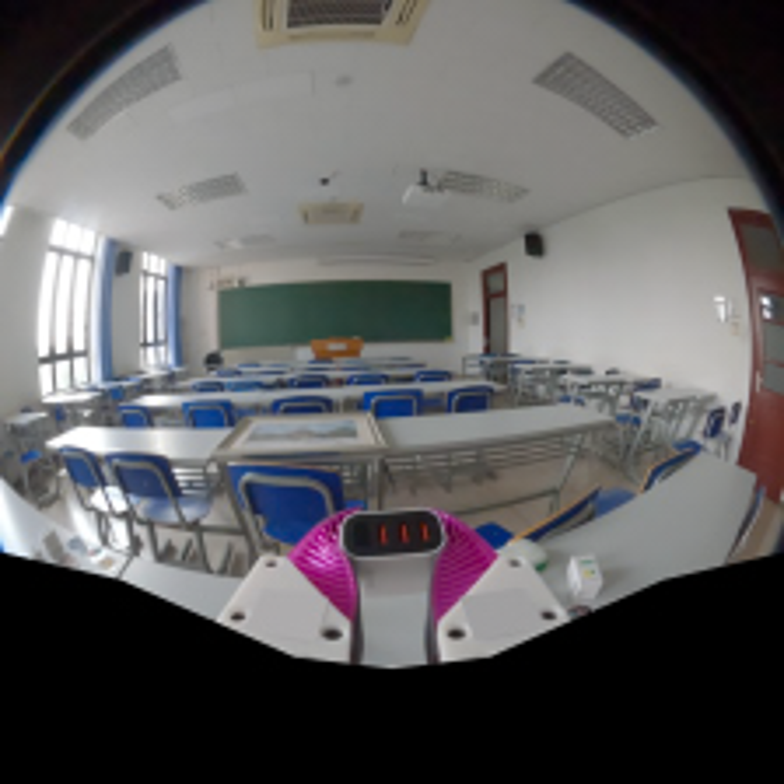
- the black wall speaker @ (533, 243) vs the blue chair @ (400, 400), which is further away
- the black wall speaker
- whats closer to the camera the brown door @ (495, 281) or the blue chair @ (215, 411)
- the blue chair
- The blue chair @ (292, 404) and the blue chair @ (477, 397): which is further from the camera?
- the blue chair @ (477, 397)
